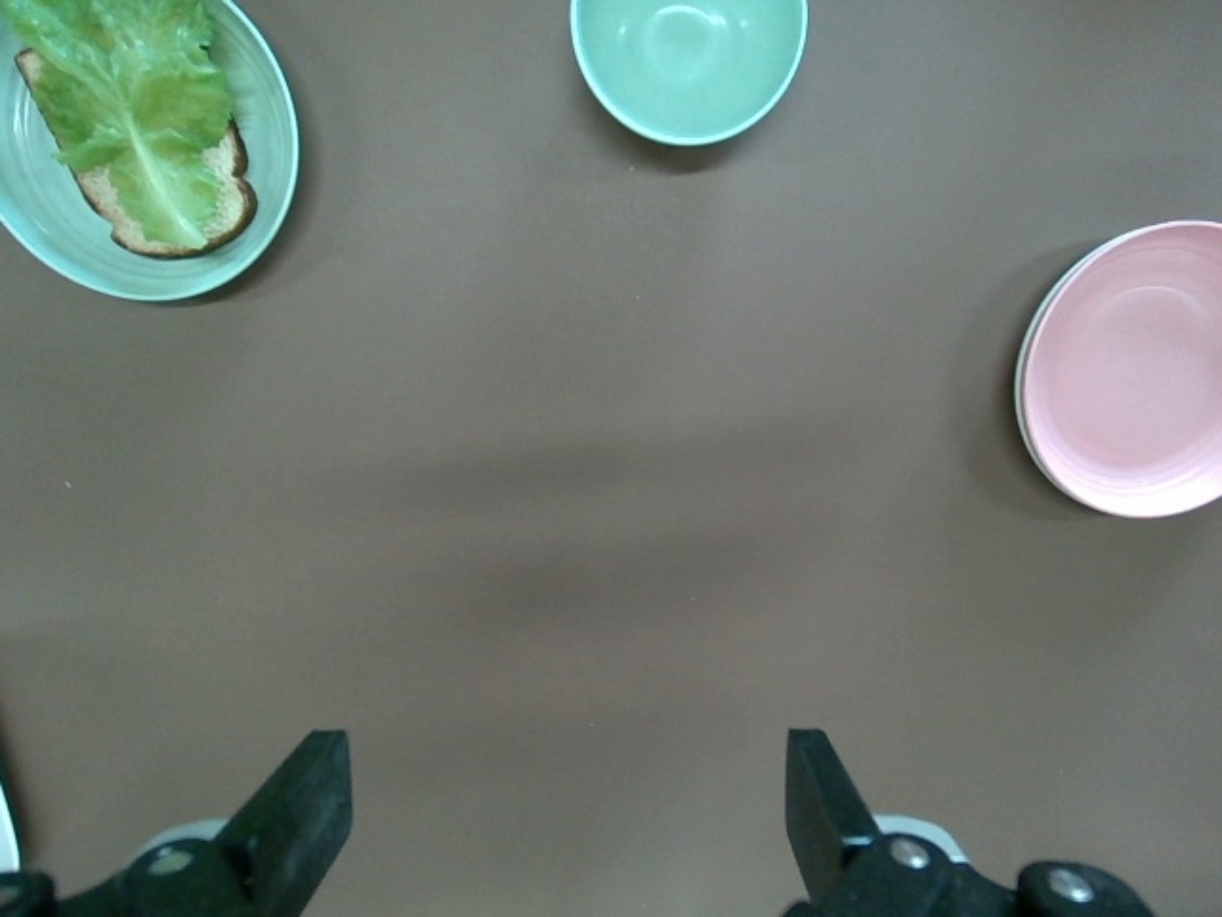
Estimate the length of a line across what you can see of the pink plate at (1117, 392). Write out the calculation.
Physical size ≈ 18.8 cm
Opposite edges: (1118, 239), (1118, 514)
Size in the image = 514 − 239 = 275 px
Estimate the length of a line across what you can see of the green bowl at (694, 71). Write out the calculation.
Physical size ≈ 12.3 cm
Opposite edges: (583, 72), (795, 72)
Size in the image = 795 − 583 = 212 px
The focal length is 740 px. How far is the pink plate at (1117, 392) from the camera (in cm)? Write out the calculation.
Distance from the camera = focal length × physical size ÷ size in the image = 740 × 18.8 ÷ 275 = 50.6 cm
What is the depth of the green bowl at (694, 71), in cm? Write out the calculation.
Distance from the camera = focal length × physical size ÷ size in the image = 740 × 12.3 ÷ 212 = 42.9 cm
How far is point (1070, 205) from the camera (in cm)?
49.2
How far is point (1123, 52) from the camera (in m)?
0.473
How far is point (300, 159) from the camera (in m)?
0.473
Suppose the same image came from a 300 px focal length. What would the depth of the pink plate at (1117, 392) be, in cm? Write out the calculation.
Distance from the camera = focal length × physical size ÷ size in the image = 300 × 18.8 ÷ 275 = 20.5 cm
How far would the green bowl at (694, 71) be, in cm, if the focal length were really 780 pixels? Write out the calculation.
Distance from the camera = focal length × physical size ÷ size in the image = 780 × 12.3 ÷ 212 = 45.3 cm
